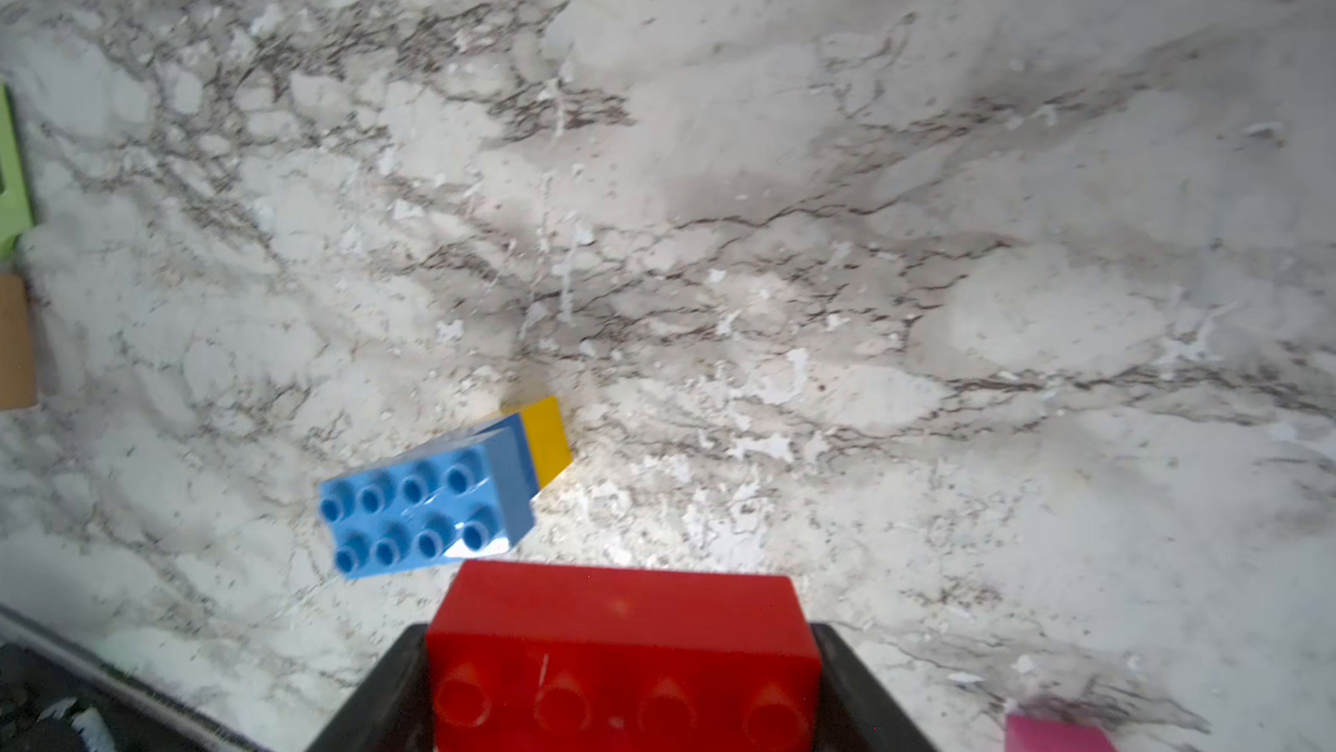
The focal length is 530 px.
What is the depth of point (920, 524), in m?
0.211
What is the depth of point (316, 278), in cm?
27.9
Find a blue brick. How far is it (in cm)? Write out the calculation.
Location: (426, 508)
Opposite edges: (333, 532), (533, 479)
Apparent span = √((533 − 333)² + (532 − 479)²) = 207 px
Real span ≈ 6.6 cm
Distance from the camera = focal length × real span / apparent span = 530 × 6.6 / 207 = 16.9 cm
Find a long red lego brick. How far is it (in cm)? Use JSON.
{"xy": [619, 683], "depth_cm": 8.7}
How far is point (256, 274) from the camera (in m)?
0.289
